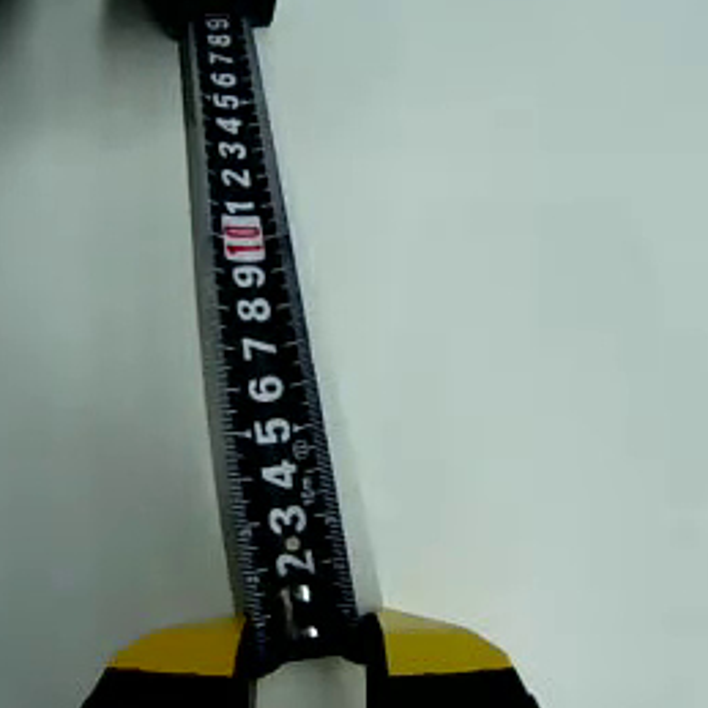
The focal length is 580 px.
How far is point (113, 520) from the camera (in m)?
0.134
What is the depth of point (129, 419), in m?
0.142
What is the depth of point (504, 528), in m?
0.130
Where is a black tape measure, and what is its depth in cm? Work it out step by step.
Location: (266, 425)
Edge pixels: (206, 349), (305, 331)
Span in the image = sqrt((305 - 206)^2 + (349 - 331)^2) = 101 px
Real span: about 2.3 cm
Depth = focal length * real span / span in the image = 580 * 2.3 / 101 = 13.2 cm
